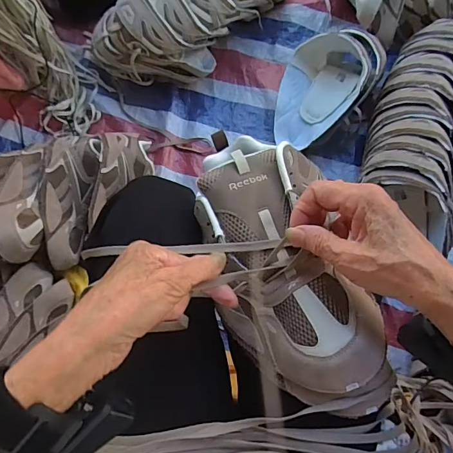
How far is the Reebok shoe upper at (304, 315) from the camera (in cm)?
36.1
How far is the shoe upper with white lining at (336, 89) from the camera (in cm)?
84.2
